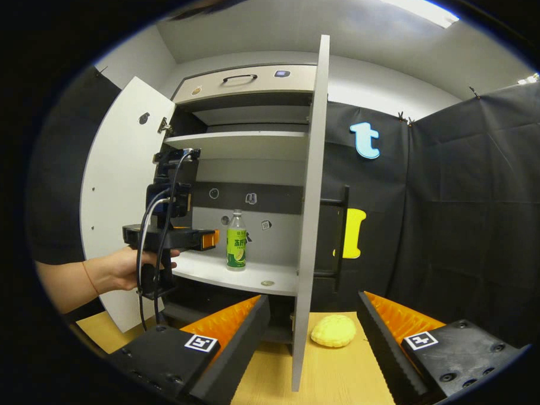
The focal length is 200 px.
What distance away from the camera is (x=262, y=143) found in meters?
0.56

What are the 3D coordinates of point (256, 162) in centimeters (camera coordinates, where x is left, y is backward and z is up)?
(5.6, -75.1, 18.2)

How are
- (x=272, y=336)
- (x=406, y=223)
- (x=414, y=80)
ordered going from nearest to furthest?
1. (x=272, y=336)
2. (x=406, y=223)
3. (x=414, y=80)

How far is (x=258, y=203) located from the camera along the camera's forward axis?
742 mm

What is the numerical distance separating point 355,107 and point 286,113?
745 mm

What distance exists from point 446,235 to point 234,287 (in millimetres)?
945

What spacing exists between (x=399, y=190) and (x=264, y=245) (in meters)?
0.88

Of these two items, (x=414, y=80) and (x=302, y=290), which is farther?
(x=414, y=80)

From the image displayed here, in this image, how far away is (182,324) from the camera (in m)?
0.62

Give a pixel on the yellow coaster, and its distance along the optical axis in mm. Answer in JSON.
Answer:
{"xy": [333, 329], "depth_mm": 505}

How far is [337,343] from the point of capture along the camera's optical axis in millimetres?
459

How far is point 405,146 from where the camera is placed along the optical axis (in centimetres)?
97.1

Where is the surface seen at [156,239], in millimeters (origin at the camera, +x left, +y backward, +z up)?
(187, -263, -63)

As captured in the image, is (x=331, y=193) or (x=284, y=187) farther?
(x=331, y=193)

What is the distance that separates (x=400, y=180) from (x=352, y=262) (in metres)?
0.64

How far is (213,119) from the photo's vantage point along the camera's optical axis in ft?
2.31

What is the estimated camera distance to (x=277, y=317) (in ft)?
1.83

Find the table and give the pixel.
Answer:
[338, 379]

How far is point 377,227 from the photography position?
0.95m
